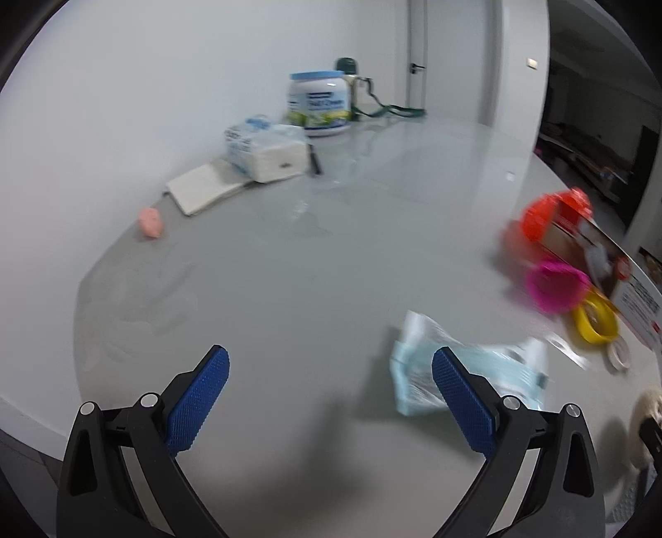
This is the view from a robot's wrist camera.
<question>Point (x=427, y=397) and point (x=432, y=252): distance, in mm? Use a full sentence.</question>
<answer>As the crow flies, point (x=427, y=397) to point (x=432, y=252) is 157 mm.</answer>
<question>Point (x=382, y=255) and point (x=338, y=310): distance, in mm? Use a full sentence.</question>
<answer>As the crow flies, point (x=382, y=255) to point (x=338, y=310) is 77 mm.</answer>
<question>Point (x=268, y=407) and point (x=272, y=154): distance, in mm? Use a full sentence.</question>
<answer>As the crow flies, point (x=268, y=407) to point (x=272, y=154) is 321 mm.</answer>
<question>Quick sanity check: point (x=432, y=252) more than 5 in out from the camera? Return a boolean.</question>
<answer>true</answer>
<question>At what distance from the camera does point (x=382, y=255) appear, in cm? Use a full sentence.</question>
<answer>Point (x=382, y=255) has a depth from the camera of 24.1 cm.</answer>
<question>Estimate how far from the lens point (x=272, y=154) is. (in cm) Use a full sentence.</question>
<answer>Measured from the camera, point (x=272, y=154) is 32.9 cm away.</answer>
